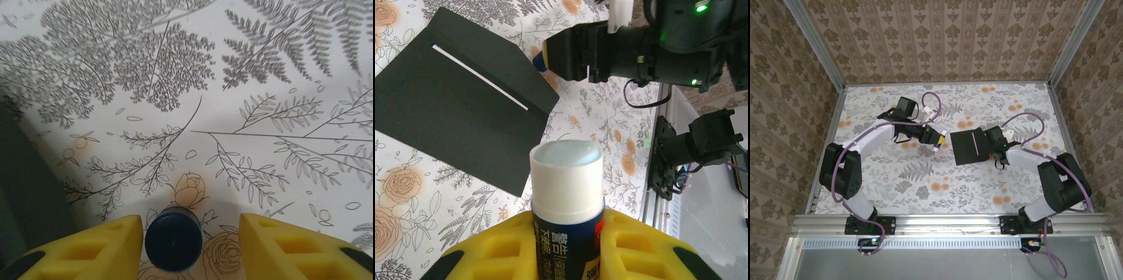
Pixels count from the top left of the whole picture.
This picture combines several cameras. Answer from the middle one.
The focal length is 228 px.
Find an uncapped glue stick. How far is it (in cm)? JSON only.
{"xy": [566, 195], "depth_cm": 6.6}
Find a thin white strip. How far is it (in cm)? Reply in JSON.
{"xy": [481, 77], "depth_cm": 27.0}
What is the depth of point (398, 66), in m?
0.22
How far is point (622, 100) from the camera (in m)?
0.47
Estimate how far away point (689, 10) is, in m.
0.16
